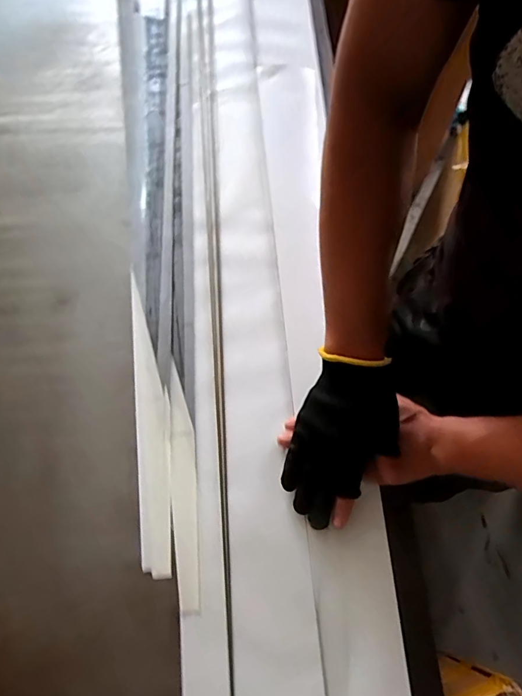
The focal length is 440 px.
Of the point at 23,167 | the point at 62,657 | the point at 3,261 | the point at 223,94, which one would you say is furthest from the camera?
the point at 223,94

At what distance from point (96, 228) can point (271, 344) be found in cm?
28.8

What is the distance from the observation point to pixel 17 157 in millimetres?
707

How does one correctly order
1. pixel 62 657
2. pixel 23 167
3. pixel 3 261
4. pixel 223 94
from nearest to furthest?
pixel 62 657, pixel 3 261, pixel 23 167, pixel 223 94

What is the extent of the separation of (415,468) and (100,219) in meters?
0.525

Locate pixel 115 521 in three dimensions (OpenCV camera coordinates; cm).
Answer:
(-16.4, 19.8, 46.5)

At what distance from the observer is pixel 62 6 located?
0.852m

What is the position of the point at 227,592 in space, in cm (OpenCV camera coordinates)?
(-3.7, 27.0, 43.7)

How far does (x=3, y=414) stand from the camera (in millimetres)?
531

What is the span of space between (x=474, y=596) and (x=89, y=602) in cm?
110.0

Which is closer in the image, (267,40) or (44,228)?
(44,228)

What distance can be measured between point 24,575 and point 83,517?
0.080 meters

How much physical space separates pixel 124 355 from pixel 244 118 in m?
0.434

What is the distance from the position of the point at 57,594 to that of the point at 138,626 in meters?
0.092

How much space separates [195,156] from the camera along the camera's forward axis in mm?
719

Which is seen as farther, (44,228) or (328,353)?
(44,228)

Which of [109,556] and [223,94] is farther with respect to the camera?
[223,94]

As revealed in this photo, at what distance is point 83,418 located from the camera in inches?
21.14

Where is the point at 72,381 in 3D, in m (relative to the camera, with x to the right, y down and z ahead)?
(-0.238, 0.049, 0.558)

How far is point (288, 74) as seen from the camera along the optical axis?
0.797 metres

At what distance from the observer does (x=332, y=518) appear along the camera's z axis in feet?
1.493

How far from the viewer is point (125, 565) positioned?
44.4cm

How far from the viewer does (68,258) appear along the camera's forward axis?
626mm
